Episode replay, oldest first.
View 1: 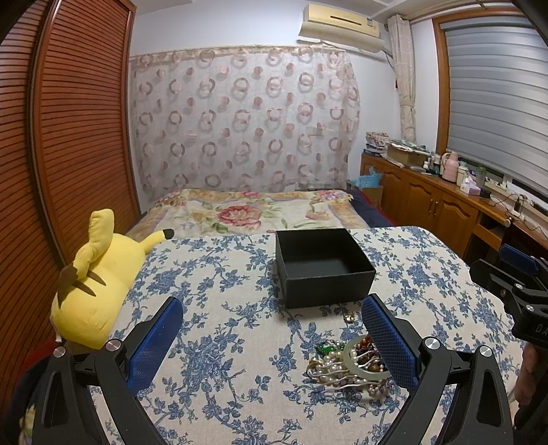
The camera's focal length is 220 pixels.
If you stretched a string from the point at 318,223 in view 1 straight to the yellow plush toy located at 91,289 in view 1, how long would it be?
The estimated distance from the yellow plush toy located at 91,289 in view 1 to the point at 318,223 in view 1 is 3.5ft.
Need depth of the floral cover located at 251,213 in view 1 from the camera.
Looking through the camera, the floral cover located at 251,213 in view 1 is about 4.2ft away.
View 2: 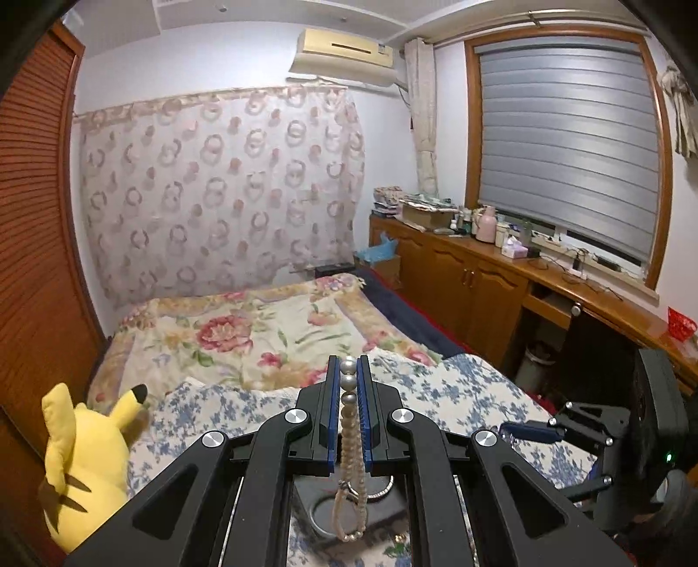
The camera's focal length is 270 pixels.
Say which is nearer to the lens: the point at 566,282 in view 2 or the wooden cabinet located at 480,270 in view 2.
Of the wooden cabinet located at 480,270 in view 2 and the point at 566,282 in view 2, the one nearer the lens is the point at 566,282 in view 2.
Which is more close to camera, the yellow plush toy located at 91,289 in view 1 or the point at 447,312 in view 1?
Looking at the yellow plush toy located at 91,289 in view 1 and the point at 447,312 in view 1, the camera sits closer to the point at 447,312 in view 1.
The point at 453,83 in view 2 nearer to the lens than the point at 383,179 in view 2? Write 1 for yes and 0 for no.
1
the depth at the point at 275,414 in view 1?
The depth of the point at 275,414 in view 1 is 0.5ft.
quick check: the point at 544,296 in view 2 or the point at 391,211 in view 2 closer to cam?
Of the point at 391,211 in view 2 and the point at 544,296 in view 2, the one nearer the lens is the point at 544,296 in view 2.
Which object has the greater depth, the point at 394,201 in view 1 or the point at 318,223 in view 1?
Of the point at 394,201 in view 1 and the point at 318,223 in view 1, the one farther from the camera is the point at 394,201 in view 1.
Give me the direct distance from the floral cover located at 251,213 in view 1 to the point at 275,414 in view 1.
The Euclidean distance from the floral cover located at 251,213 in view 1 to the point at 275,414 in view 1 measures 3.8ft.
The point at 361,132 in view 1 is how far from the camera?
By my estimate, the point at 361,132 in view 1 is 7.1ft from the camera.
